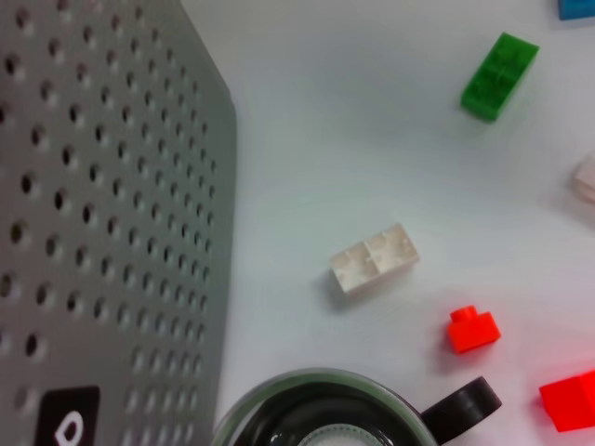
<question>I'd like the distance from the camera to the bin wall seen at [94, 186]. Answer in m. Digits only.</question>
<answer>0.134</answer>
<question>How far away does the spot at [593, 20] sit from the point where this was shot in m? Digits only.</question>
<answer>0.232</answer>
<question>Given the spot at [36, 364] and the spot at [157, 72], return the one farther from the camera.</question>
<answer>spot at [157, 72]</answer>
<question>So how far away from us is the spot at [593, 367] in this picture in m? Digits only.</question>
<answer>0.198</answer>
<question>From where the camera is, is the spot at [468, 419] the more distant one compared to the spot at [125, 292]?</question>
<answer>Yes.</answer>
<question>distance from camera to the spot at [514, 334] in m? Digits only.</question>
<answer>0.207</answer>
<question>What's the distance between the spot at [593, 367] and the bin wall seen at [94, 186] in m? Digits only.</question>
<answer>0.174</answer>
